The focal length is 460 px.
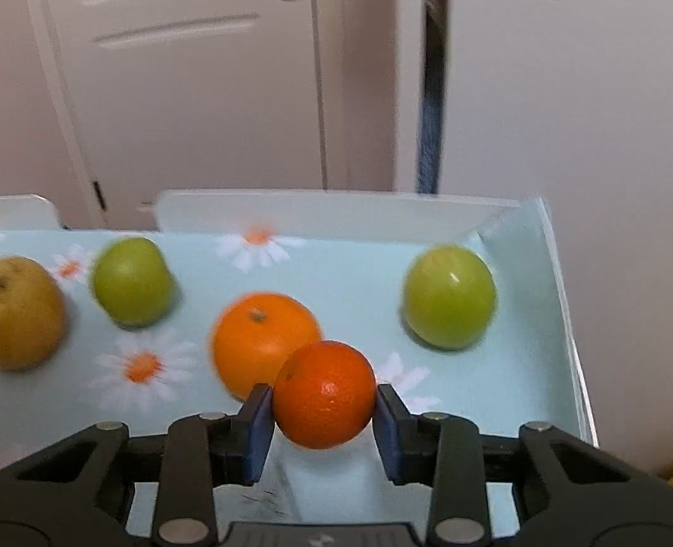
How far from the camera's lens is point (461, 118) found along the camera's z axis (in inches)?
13.36

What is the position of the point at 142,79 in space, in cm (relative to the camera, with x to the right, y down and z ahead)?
(-52.6, -53.7, 113.4)

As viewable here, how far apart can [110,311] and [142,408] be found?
2.58 inches

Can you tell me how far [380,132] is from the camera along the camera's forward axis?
1.181 metres

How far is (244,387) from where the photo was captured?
21.7 centimetres

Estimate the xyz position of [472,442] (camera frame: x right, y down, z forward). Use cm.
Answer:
(2.6, 3.2, 8.4)

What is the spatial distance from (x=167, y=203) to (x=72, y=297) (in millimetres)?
100

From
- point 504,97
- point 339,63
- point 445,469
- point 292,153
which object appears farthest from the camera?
point 292,153

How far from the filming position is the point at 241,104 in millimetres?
1167

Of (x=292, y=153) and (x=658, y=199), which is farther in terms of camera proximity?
(x=292, y=153)

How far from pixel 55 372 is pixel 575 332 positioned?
19.43 inches

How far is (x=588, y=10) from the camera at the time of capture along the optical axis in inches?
10.43

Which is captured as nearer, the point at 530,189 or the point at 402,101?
the point at 402,101

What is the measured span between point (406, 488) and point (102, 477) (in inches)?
6.32

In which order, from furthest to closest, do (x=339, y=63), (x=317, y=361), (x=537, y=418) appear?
(x=339, y=63), (x=537, y=418), (x=317, y=361)

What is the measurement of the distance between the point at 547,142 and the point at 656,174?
114 millimetres

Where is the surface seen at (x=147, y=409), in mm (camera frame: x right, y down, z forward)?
(-101, 73, 230)

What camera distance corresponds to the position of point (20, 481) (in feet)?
0.189

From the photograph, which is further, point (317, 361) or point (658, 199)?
point (658, 199)

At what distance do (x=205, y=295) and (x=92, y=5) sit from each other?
1.165 m

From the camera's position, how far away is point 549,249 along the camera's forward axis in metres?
0.238

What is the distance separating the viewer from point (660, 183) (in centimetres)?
34.1

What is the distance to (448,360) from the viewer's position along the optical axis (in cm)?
25.2
